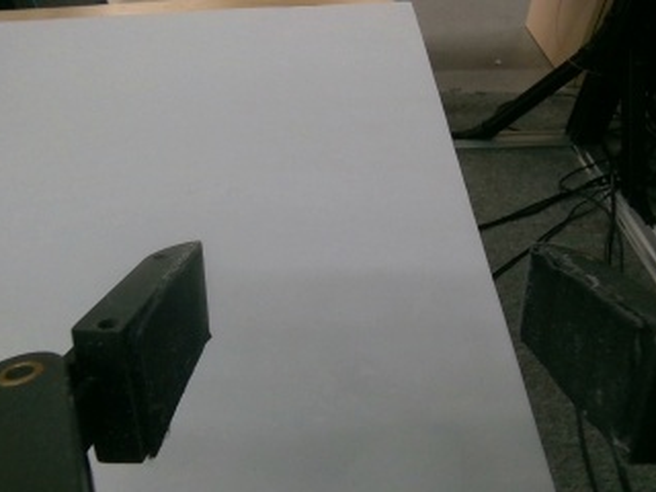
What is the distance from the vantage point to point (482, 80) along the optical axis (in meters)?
1.693

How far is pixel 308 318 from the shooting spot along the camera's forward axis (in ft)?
0.511

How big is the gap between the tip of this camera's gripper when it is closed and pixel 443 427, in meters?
0.053

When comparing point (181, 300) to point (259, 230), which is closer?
point (181, 300)

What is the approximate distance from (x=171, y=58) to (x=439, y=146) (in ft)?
0.663

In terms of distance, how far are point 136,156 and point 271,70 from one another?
10.6 cm

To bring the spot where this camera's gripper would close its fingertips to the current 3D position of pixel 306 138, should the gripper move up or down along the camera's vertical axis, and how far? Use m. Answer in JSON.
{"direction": "up", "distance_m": 0.064}

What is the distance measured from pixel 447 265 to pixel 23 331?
158 millimetres

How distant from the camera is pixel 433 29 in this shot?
2045mm

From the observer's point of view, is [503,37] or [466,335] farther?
[503,37]

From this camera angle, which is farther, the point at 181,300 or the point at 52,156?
the point at 52,156

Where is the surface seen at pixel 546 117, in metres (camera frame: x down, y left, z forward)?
(-0.417, -0.712, 1.443)

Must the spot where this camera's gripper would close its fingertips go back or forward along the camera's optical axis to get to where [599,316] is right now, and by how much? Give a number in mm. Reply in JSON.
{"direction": "back", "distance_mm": 35}

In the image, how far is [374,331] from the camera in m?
0.151

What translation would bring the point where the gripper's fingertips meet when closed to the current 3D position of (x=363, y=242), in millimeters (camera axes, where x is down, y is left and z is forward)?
(-10, -5, 66)

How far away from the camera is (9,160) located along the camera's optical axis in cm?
23.9

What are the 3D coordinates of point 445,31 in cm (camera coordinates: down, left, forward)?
(-97.8, -53.8, 202.3)

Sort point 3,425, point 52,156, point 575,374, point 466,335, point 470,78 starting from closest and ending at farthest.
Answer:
point 3,425 → point 575,374 → point 466,335 → point 52,156 → point 470,78

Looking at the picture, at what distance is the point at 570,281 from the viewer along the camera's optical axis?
0.084 metres

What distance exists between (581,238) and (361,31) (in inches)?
40.03

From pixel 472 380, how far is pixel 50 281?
162mm

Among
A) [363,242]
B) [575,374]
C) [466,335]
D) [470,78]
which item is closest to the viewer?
[575,374]

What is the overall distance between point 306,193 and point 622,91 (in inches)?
50.41

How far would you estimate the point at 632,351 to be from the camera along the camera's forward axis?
70 millimetres

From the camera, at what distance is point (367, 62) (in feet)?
0.929

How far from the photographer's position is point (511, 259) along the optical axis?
109.3cm

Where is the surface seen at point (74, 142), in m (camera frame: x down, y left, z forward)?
(-0.057, 0.140, 0.245)
